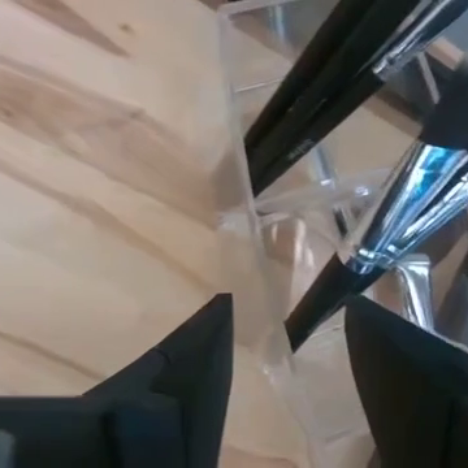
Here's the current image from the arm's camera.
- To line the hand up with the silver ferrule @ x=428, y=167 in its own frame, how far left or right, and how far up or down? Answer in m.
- right 0.039 m / up 0.033 m
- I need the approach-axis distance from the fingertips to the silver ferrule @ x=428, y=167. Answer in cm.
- around 2.0 cm
